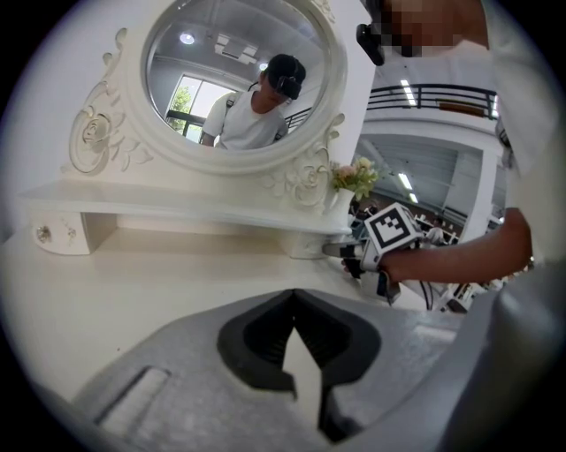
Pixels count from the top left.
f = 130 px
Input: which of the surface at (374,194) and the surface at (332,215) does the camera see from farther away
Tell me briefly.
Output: The surface at (374,194) is farther.
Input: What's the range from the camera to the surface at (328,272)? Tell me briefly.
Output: Estimated at 31.3 cm.
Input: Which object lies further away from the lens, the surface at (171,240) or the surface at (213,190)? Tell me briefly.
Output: That's the surface at (213,190).
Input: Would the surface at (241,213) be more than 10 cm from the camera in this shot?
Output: yes
